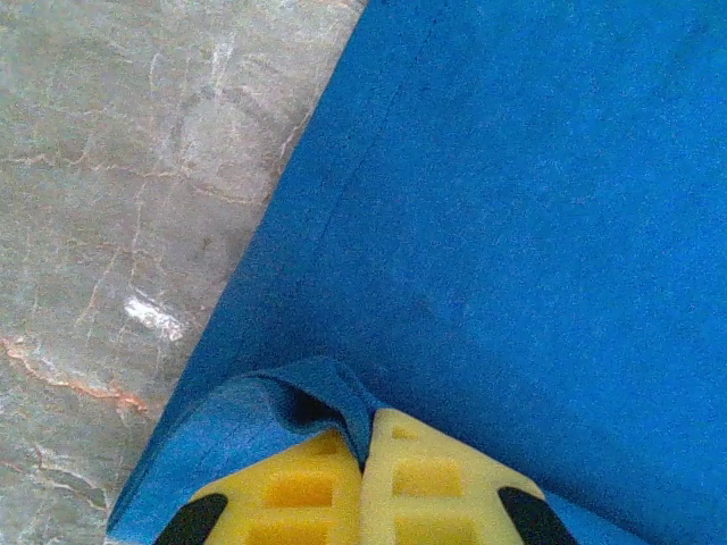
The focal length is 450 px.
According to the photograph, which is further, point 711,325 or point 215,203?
point 711,325

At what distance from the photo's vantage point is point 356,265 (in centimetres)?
13.2

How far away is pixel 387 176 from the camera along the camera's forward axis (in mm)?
127

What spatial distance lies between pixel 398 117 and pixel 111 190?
0.269 ft

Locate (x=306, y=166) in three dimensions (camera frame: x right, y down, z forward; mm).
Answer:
(-14, -30, 124)

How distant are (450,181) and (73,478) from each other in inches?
6.01

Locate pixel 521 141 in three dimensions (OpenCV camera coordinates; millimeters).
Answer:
(48, -38, 129)

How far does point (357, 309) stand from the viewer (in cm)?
13.6

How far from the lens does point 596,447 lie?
0.157 meters

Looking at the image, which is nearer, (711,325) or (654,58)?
(654,58)

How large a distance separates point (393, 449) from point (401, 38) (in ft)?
0.336

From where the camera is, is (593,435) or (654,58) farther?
(593,435)

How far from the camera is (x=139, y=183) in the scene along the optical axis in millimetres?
123

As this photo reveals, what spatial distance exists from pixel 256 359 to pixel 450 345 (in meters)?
0.061

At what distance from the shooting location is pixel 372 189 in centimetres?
12.7

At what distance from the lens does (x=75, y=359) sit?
13.4 cm

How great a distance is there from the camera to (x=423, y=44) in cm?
12.0

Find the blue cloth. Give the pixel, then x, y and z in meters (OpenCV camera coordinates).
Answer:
[545, 204], at (0.057, -0.021, 0.134)
